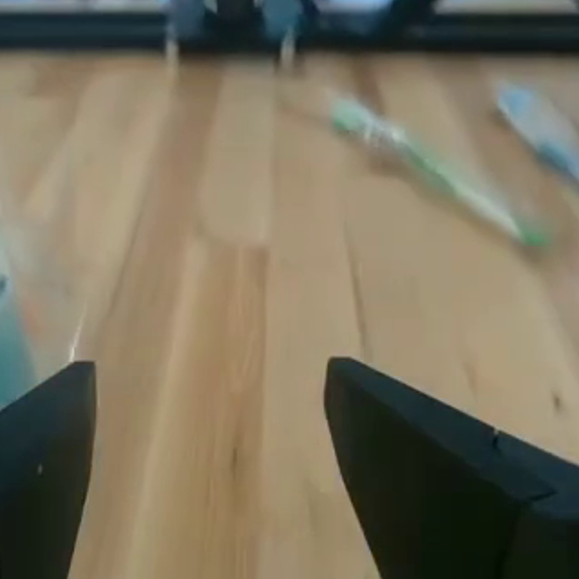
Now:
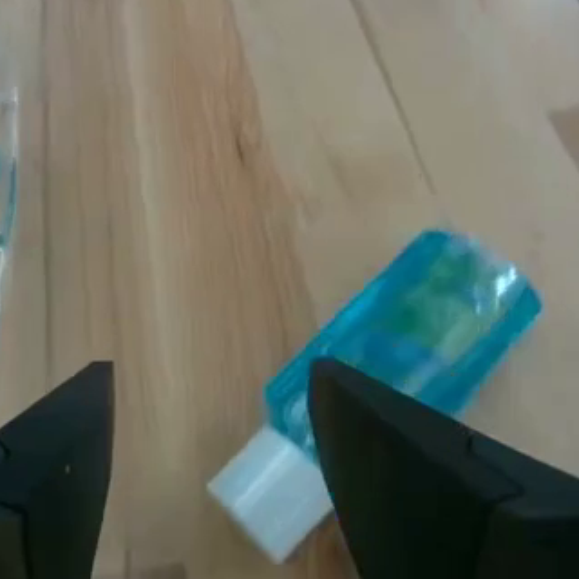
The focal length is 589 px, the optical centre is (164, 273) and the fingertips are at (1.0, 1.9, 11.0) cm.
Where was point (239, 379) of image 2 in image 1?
out of view
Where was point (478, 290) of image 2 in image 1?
out of view
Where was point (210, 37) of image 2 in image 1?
[240, 351]
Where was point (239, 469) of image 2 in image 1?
out of view
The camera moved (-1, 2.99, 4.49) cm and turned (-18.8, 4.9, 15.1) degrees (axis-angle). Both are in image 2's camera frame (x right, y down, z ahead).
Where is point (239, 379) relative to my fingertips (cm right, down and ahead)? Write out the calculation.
In image 1: out of view, so can't triangulate
Estimated depth ~ 15.7 cm
Right of the camera = (x - centre x) * depth / focal length = (239 - 164) * 15.7 / 589 = 2.0 cm
Down from the camera = (y - centre y) * depth / focal length = (379 - 273) * 15.7 / 589 = 2.8 cm
From the fingertips = (right, down, depth) - fingertips = (2.0, 2.8, 15.7) - (1.0, 1.9, 11.0) = (1.0, 0.9, 4.7) cm
Between the fingers? no
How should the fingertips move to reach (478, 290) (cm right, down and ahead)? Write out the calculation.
In image 1: out of view, so can't triangulate
Estimated depth ~ 13.8 cm
Right of the camera = (x - centre x) * depth / focal length = (478 - 164) * 13.8 / 589 = 7.4 cm
Down from the camera = (y - centre y) * depth / focal length = (290 - 273) * 13.8 / 589 = 0.4 cm
From the fingertips = (right, down, depth) - fingertips = (7.4, 0.4, 13.8) - (1.0, 1.9, 11.0) = (6.4, -1.5, 2.8) cm
Between the fingers? no
